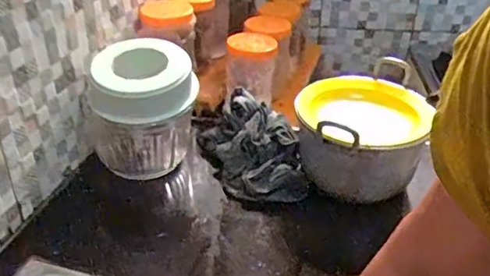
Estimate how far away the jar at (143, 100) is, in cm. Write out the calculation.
Endpoints: (143, 38), (143, 180)
Actual size ≈ 23.0 cm
Size in the image = 180 − 38 = 142 px
Focal length ≈ 520 px
Distance = focal length × actual size / size in the image = 520 × 23.0 / 142 = 84.2 cm
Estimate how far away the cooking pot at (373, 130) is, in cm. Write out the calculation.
Endpoints: (381, 57), (380, 200)
Actual size ≈ 22.6 cm
Size in the image = √((381 − 380)² + (200 − 57)²) = 143 px
Distance = focal length × actual size / size in the image = 520 × 22.6 / 143 = 82.2 cm
